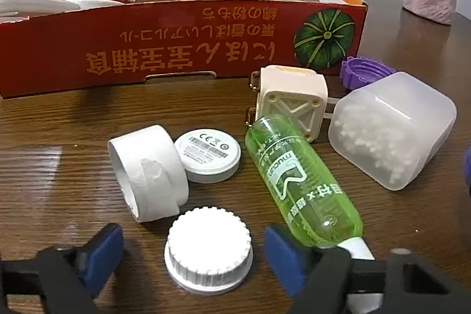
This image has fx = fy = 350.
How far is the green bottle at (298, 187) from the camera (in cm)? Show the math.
Physical size ≈ 3.1 cm
Opposite edges: (275, 203), (327, 168)
Apparent size = √((327 − 275)² + (203 − 168)²) = 63 px
Distance = focal length × physical size ÷ apparent size = 350 × 3.1 ÷ 63 = 17.2 cm
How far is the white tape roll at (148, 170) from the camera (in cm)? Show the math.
Physical size ≈ 4.3 cm
Opposite edges: (136, 130), (165, 218)
Apparent size = √((165 − 136)² + (218 − 130)²) = 93 px
Distance = focal length × physical size ÷ apparent size = 350 × 4.3 ÷ 93 = 16.2 cm
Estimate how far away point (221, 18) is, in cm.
25.4
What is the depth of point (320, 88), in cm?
20.5
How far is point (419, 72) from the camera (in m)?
0.33
